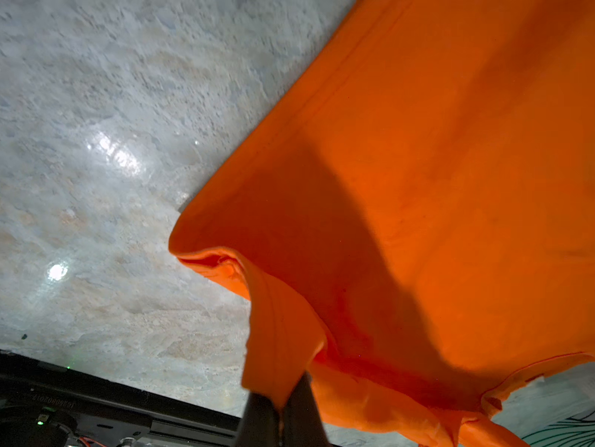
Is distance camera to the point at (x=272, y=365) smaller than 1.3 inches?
no
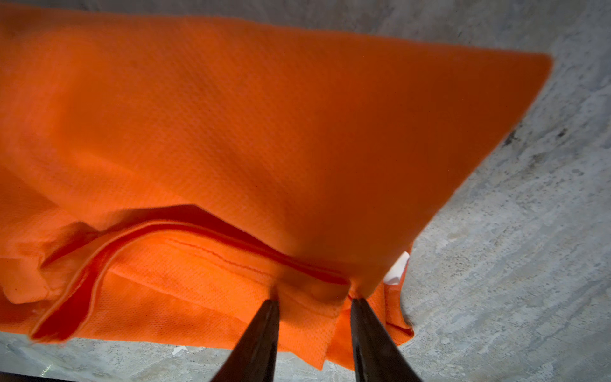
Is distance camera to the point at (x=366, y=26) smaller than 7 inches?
yes
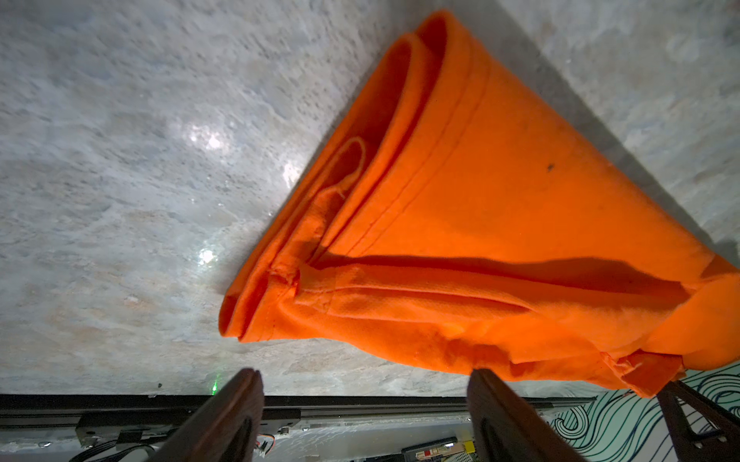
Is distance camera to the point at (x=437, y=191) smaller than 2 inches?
no
